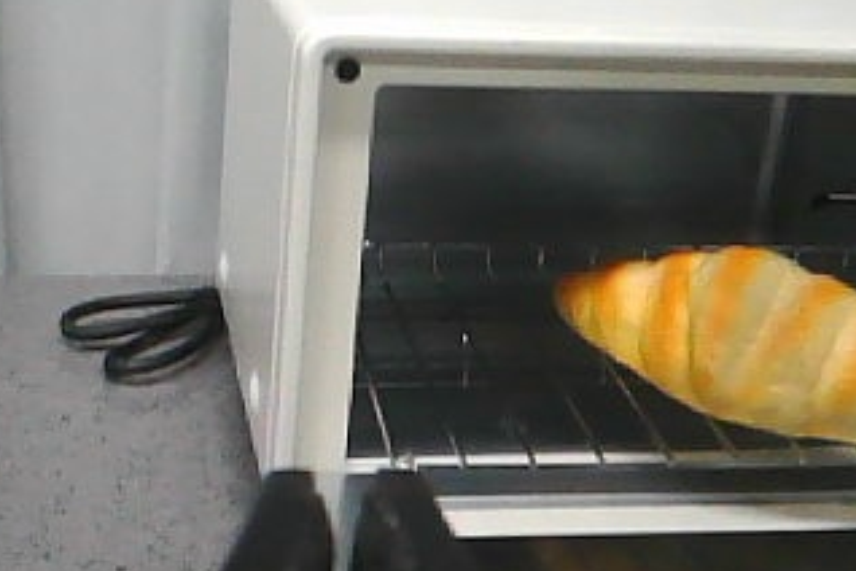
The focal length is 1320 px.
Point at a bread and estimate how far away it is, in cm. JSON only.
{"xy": [763, 343], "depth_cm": 43.2}
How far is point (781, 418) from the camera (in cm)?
43.4
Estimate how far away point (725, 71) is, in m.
0.427
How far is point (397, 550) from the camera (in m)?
0.093
